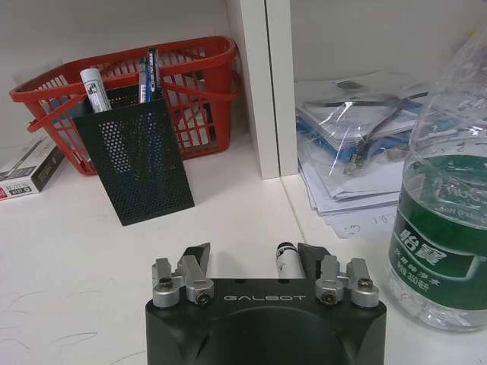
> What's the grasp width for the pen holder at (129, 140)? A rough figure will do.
roughly 7 cm
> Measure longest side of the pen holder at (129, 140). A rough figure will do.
roughly 13 cm
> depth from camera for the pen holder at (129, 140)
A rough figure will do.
roughly 24 cm
